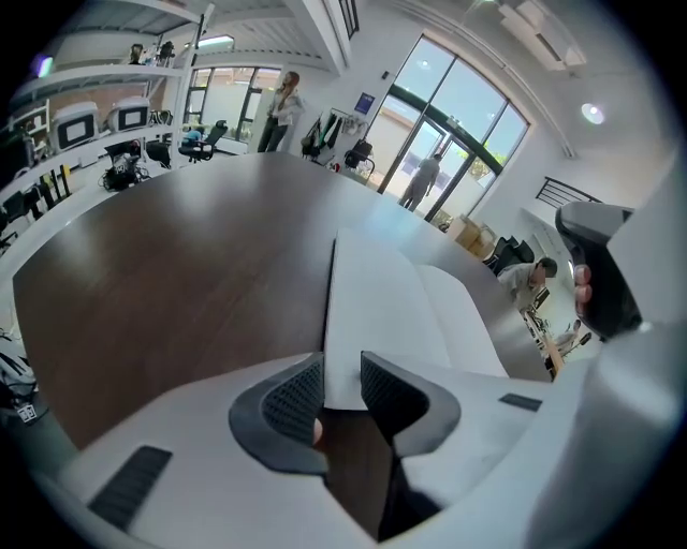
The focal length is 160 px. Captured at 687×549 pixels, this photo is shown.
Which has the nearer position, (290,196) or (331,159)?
(290,196)

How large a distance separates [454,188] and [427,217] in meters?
1.076

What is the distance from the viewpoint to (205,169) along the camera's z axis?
0.245 m

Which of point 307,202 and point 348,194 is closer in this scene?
point 307,202

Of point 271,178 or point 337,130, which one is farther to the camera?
point 337,130

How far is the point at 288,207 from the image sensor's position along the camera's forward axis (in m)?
0.262

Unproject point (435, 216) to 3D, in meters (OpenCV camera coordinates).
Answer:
(2.670, -1.635, 4.066)

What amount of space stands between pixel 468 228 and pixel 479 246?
1.961 feet

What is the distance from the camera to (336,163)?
3160 mm

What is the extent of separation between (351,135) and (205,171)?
147.90 inches

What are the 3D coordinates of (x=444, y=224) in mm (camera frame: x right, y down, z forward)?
(2788, -1318, 3812)

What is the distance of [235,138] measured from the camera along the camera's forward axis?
3.210 metres

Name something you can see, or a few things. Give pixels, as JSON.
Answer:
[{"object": "glass doors", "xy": [452, 168]}, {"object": "pages", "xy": [386, 312]}]

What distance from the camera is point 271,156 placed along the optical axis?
444 millimetres

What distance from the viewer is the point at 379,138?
10.203 feet

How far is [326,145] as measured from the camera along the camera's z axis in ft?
9.419

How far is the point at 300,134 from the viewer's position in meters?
2.975

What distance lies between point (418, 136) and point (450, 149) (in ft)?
2.906
